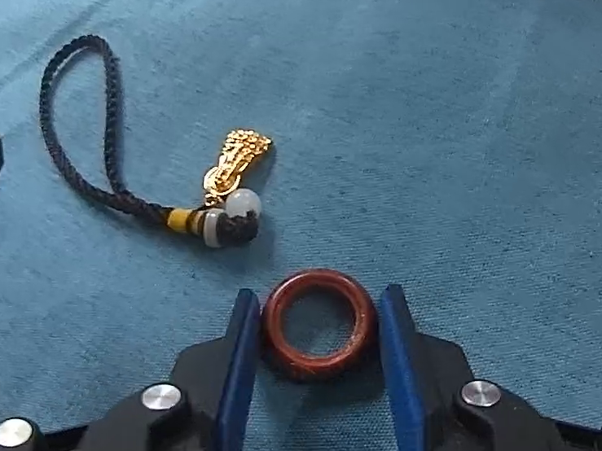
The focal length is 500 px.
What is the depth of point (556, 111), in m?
0.143
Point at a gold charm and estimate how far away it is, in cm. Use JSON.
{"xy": [243, 146], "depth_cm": 15.5}
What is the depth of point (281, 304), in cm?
12.4
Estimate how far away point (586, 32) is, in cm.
15.6
